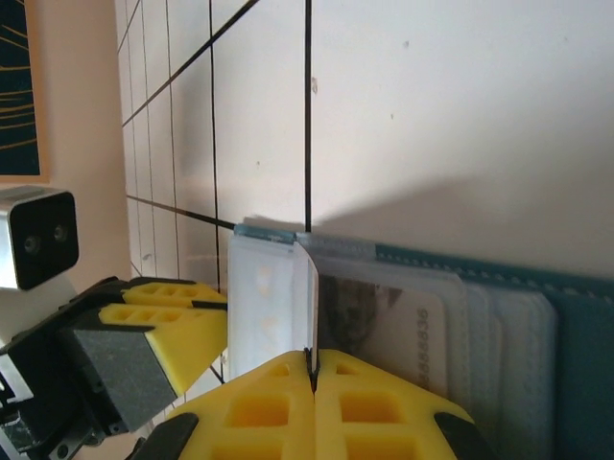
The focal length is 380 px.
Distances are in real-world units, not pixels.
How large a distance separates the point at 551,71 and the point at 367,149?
0.160 feet

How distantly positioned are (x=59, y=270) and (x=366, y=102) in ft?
0.577

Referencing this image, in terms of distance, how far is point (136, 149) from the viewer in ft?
1.482

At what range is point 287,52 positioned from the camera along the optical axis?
5.51 inches

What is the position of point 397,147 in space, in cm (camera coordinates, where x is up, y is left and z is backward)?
(2.2, -2.3, -9.7)

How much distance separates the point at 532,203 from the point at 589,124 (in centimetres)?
1.6

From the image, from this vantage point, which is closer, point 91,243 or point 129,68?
point 129,68

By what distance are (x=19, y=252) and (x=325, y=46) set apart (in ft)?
0.512

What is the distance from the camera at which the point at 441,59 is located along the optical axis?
8.4 centimetres

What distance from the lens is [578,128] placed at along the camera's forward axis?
6.3 cm

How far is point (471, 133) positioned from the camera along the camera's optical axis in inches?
3.12

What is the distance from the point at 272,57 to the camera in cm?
15.0

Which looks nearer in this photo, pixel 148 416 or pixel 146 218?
pixel 148 416

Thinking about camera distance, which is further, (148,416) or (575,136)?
(148,416)

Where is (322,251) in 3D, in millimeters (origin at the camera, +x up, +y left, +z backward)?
(-6, -5, -120)

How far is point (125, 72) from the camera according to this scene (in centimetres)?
48.6

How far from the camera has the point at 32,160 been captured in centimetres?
55.3
